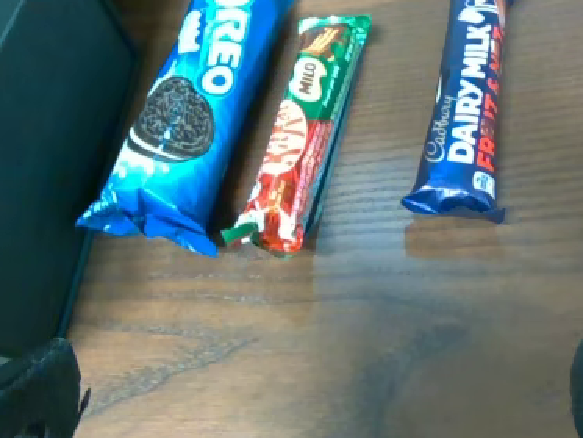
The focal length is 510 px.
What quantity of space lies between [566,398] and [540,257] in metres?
0.051

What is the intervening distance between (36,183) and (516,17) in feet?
0.774

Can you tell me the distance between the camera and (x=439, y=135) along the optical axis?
203mm

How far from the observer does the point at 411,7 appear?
268 millimetres

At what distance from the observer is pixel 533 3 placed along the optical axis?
25.1cm

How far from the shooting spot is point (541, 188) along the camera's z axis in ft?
0.666

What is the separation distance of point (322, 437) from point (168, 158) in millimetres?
118

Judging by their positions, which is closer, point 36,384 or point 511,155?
point 36,384

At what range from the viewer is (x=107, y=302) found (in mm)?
222

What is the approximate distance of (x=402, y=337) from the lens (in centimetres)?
18.8

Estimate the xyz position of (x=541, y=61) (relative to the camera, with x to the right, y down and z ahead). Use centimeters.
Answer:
(12.0, -7.5, 23.2)

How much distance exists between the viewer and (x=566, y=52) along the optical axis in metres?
0.232

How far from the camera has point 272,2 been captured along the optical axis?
0.257m

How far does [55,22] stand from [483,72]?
0.585ft

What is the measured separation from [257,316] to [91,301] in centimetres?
7.5

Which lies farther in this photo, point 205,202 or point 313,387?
point 205,202

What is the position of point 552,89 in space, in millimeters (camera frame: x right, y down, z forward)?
(120, -59, 224)

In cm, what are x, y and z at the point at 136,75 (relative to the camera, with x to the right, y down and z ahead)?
(-8.4, -7.8, 27.6)

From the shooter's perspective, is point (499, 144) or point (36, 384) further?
point (499, 144)

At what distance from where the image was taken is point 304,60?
0.231m

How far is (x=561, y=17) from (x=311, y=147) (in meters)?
0.150

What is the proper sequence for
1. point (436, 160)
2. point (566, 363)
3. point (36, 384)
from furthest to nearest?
1. point (436, 160)
2. point (566, 363)
3. point (36, 384)

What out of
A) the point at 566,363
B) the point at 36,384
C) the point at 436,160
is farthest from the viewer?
the point at 436,160
